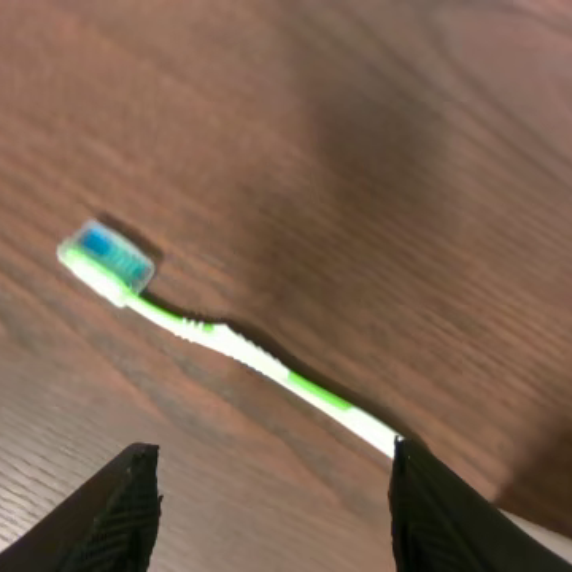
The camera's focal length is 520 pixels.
the toothbrush at <97, 253> horizontal side vs hand - left
